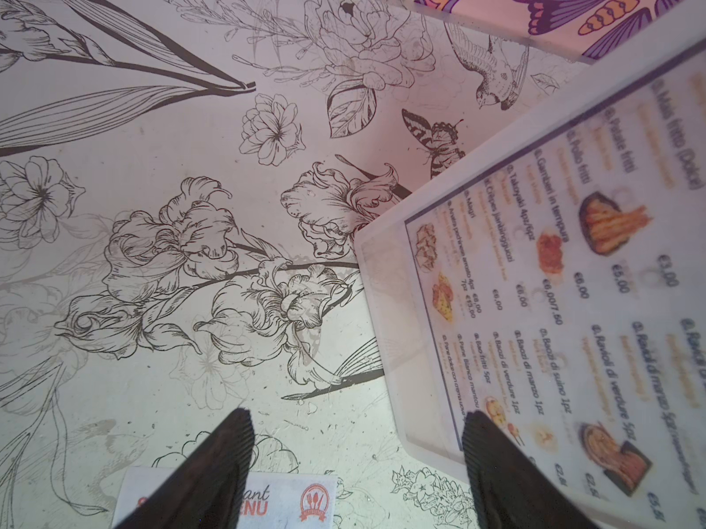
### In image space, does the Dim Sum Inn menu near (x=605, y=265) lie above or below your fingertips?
above

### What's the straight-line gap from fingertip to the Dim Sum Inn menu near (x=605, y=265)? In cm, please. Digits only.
10.1

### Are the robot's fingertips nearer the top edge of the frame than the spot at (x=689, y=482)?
yes

